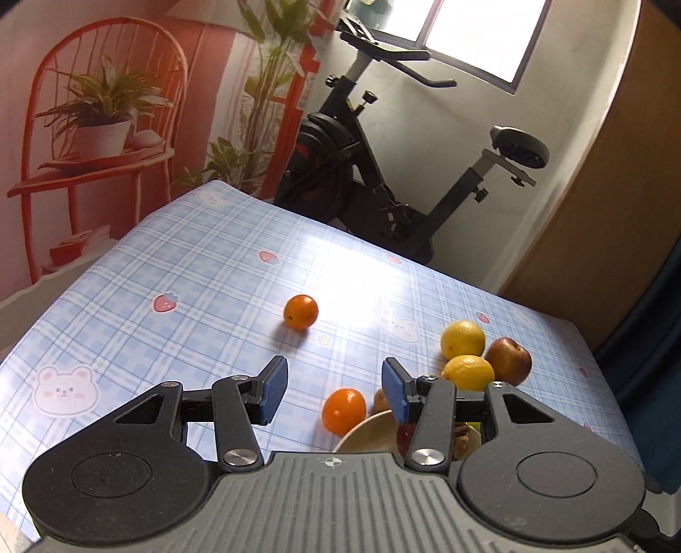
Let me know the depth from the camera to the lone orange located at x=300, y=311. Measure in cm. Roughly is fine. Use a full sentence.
Seen from the camera, the lone orange located at x=300, y=311 lies at a depth of 31 centimetres.
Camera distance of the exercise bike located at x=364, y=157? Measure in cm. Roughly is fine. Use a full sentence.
In camera coordinates, the exercise bike located at x=364, y=157 has a depth of 108 centimetres.
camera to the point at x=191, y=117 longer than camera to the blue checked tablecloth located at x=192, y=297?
yes
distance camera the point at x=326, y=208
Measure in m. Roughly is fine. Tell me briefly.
The point at x=326, y=208 is at a depth of 1.23 metres.
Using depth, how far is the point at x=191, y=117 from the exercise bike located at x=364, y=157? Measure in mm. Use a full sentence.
The vector from the point at x=191, y=117 to the exercise bike located at x=364, y=157 has a length of 623 millimetres.
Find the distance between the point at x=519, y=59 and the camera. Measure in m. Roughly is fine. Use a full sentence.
Along the camera's viewing axis, the point at x=519, y=59 is 0.97 metres out.
